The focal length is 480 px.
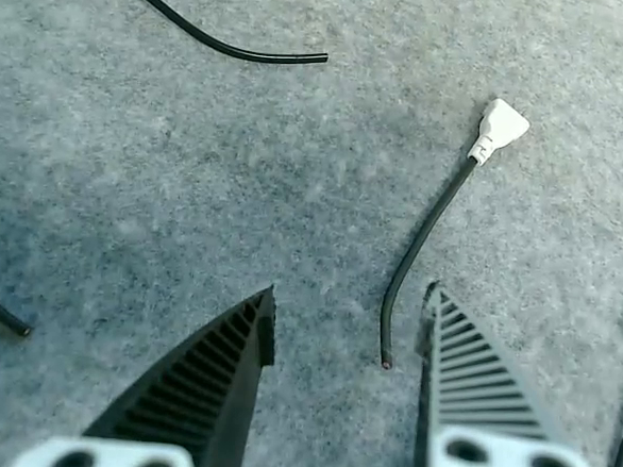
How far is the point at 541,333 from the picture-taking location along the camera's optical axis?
205 mm

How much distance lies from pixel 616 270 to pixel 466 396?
0.167 meters

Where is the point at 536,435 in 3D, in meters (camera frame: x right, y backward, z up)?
(0.037, -0.079, -0.033)

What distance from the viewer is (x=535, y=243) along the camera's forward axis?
0.764ft

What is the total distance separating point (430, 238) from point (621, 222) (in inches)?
3.49

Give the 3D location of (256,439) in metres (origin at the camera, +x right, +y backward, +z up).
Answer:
(-0.023, -0.204, -0.088)

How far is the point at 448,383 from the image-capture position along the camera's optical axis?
0.092m

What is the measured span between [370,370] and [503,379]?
12.3 centimetres

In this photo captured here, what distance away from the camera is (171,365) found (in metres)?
0.100

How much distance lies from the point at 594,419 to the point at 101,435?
0.573 ft

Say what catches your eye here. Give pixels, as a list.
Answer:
- short black cable (414, 248)

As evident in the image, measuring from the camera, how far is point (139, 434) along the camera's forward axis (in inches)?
3.26

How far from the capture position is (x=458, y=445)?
0.251ft

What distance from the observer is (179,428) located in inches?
3.39

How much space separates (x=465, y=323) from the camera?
110 mm

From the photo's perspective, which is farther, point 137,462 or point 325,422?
point 325,422

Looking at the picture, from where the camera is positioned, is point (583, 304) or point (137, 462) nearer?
point (137, 462)
